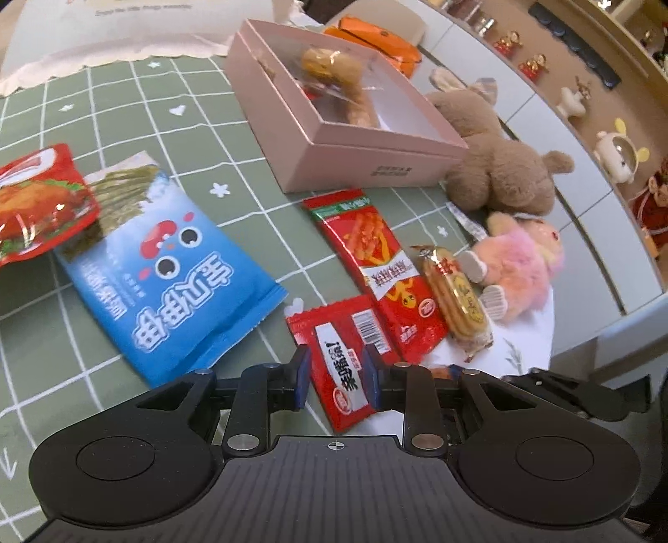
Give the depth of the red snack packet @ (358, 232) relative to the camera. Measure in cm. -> It's 22.6 cm away.
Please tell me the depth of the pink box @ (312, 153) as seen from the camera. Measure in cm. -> The pink box @ (312, 153) sits about 19.9 cm away.
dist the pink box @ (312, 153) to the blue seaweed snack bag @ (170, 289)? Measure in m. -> I'd say 0.125 m.
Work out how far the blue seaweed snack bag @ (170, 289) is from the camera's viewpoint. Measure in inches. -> Depth: 5.5 in.
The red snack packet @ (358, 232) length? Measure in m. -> Maybe 0.140 m.
